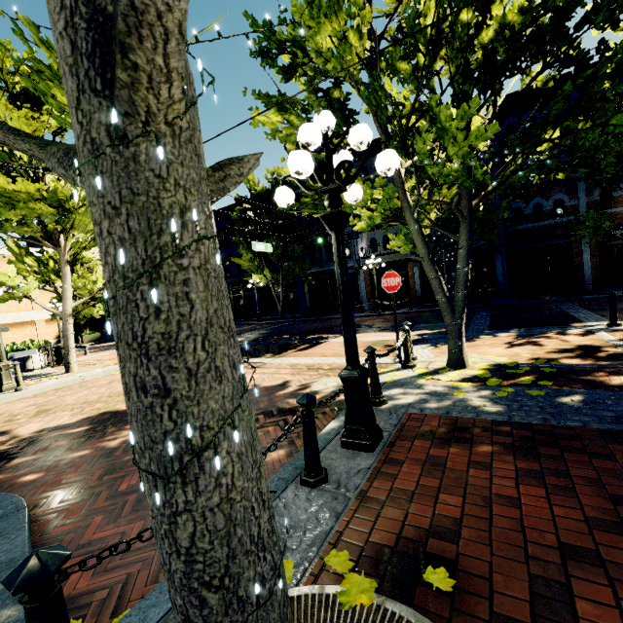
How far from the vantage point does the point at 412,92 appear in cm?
591

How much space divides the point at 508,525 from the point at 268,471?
230 cm

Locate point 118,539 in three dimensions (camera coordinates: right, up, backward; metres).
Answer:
(-1.69, -1.99, -2.72)

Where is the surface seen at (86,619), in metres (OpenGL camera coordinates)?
(-1.47, -2.01, -2.03)

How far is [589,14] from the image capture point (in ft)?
14.2

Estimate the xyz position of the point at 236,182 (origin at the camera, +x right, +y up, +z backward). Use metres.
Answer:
(-0.22, 0.38, -0.92)

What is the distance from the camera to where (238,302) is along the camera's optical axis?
31078 millimetres

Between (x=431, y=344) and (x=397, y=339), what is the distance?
9.04ft

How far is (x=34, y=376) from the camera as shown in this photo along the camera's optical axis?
1167 cm

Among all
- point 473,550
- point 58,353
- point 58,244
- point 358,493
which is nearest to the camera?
point 473,550

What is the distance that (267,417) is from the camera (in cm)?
511

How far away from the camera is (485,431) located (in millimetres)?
3537

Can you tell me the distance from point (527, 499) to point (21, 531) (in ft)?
14.1

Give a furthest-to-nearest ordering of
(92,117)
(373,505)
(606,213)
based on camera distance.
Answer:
(606,213) > (373,505) > (92,117)

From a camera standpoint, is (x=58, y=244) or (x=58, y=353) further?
(x=58, y=353)

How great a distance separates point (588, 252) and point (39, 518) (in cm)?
2382

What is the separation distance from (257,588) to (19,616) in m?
2.35

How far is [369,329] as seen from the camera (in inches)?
545

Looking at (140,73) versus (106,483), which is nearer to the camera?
(140,73)

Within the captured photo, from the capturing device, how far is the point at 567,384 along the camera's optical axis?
15.0 ft

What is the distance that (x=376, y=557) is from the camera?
2086mm

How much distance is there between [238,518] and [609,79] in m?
6.22

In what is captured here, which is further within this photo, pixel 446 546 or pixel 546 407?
pixel 546 407
